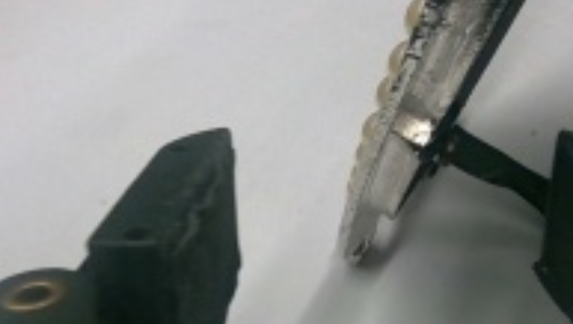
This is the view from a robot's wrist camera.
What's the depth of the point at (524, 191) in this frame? It's about 18.1cm away.
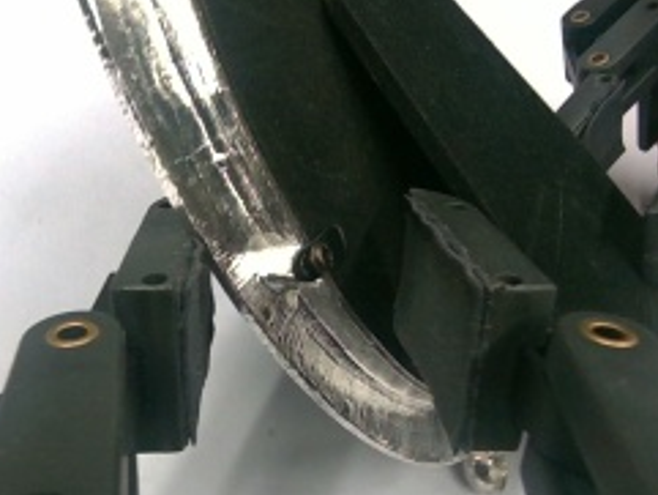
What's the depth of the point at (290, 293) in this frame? It's about 9.5cm away.
